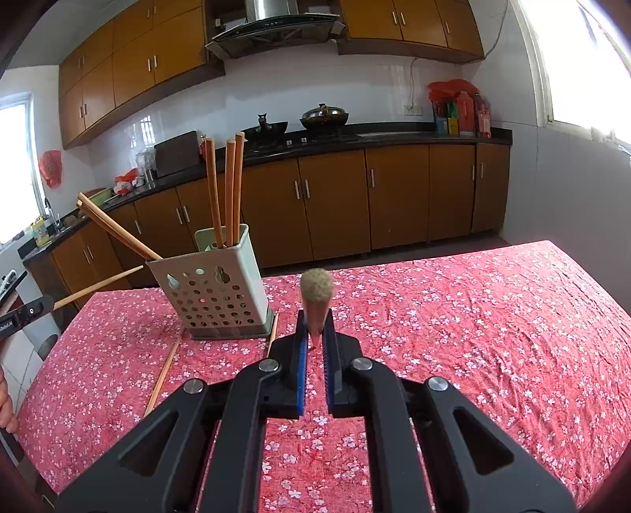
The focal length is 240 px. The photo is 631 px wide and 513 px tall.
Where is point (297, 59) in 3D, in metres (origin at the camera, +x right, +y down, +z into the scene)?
(-0.127, -1.479, 1.388)

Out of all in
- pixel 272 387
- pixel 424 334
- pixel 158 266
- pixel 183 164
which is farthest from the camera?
pixel 183 164

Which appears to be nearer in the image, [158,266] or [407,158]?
[158,266]

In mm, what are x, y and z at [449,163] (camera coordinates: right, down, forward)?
(849, -586, 1288)

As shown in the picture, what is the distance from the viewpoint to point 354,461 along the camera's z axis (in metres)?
0.158

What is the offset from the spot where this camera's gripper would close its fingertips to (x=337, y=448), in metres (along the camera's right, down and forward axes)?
(0.020, 0.141, 0.043)

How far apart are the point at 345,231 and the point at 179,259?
1312mm

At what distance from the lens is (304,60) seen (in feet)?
4.575

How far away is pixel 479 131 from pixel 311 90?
1.288m

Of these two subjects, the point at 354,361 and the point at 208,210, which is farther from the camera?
the point at 208,210

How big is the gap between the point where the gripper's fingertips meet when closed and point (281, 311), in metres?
0.237

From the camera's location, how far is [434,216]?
1.475 meters

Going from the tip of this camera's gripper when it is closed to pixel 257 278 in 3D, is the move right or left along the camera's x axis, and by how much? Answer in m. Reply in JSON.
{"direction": "left", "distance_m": 0.074}

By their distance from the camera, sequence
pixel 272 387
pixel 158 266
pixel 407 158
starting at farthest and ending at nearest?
pixel 407 158 > pixel 158 266 > pixel 272 387

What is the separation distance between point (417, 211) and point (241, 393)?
62.33 inches

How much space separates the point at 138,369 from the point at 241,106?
1.852 m

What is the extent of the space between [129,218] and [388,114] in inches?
81.68

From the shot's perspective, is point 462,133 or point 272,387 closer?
point 272,387

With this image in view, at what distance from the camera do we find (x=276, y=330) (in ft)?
1.059

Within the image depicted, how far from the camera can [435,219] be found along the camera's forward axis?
4.874 feet

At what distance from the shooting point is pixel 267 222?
143.0 centimetres

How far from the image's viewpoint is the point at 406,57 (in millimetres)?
1378

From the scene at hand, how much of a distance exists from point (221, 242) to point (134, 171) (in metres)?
2.168

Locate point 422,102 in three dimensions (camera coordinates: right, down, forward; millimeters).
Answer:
(891, -1273, 1568)

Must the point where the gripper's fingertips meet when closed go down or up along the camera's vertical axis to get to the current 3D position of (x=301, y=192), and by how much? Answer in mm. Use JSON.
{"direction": "up", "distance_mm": 398}

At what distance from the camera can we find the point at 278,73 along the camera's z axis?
1438 mm

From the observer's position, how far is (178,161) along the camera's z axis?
1622mm
